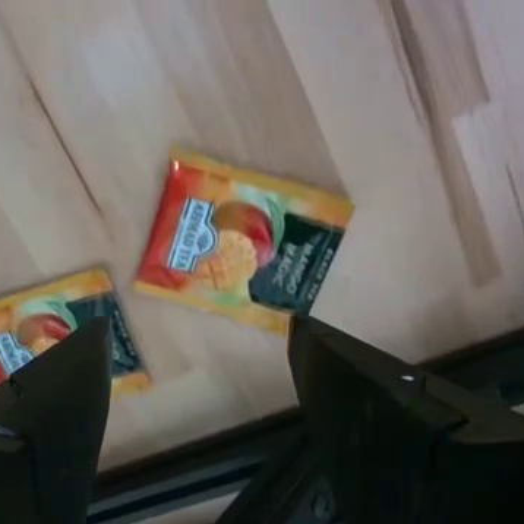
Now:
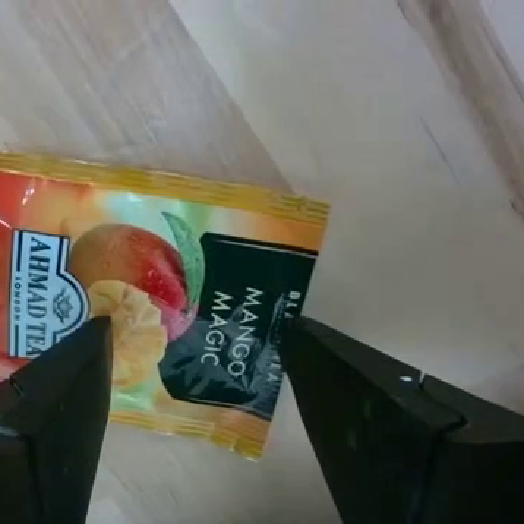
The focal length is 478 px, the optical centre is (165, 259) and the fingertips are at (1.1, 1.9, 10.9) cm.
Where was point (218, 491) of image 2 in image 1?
[272, 359]
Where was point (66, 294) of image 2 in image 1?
[206, 235]
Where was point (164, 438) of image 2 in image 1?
[243, 326]
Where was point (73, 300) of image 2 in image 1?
[210, 239]
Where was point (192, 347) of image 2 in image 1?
[269, 273]
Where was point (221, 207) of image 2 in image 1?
[297, 199]
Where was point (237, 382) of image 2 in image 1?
[290, 297]
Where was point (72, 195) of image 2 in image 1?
[221, 182]
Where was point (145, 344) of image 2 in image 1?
[243, 268]
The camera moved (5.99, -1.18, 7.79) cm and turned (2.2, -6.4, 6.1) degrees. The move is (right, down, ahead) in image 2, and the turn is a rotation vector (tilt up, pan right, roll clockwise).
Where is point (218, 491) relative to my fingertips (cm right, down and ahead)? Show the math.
Same point in image 1: (272, 359)
Lens distortion: small
Corrected for the turn = (272, 359) rotated by (-2.2, 6.4, -6.1) degrees = (342, 367)
Shift in x = 342 − 218 = 124 px
Pixels from centre = 342 − 165 = 177 px
Depth = (focal length × move right − pixels from centre × move ahead) / shift = (478 × 5.99 − 177 × 7.79) / 124 = (2863.22 − 1378.83) / 124 = 1484.39 / 124 = 12.0 cm
Right of the camera = (x − centre x) × depth / focal length = (218 − 165) × 12.0 / 478 = 1.3 cm
Down from the camera = (y − centre y) × depth / focal length = (491 − 259) × 12.0 / 478 = 5.8 cm
From the fingertips = (right, down, depth) − fingertips = (1.3, 5.8, 12.0) − (1.1, 1.9, 10.9) = (0.2, 3.9, 1.1) cm
Would closing now pinch that exact spot? no
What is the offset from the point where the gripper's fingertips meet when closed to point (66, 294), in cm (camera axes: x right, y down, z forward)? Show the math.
Same point in image 1: (206, 235)
Lens distortion: small
Corrected for the turn = (206, 235) rotated by (-2.2, 6.4, -6.1) degrees = (258, 246)
Shift in x = 258 − 66 = 192 px
Pixels from centre = 258 − 165 = 93 px
Depth = (focal length × move right − pixels from centre × move ahead) / shift = (478 × 5.99 − 93 × 7.79) / 192 = (2863.22 − 724.47) / 192 = 2138.75 / 192 = 11.1 cm
Right of the camera = (x − centre x) × depth / focal length = (66 − 165) × 11.1 / 478 = -2.3 cm
Down from the camera = (y − centre y) × depth / focal length = (294 − 259) × 11.1 / 478 = 0.8 cm
From the fingertips = (right, down, depth) − fingertips = (-2.3, 0.8, 11.1) − (1.1, 1.9, 10.9) = (-3.4, -1.1, 0.2) cm
Would closing now pinch that exact spot? maybe
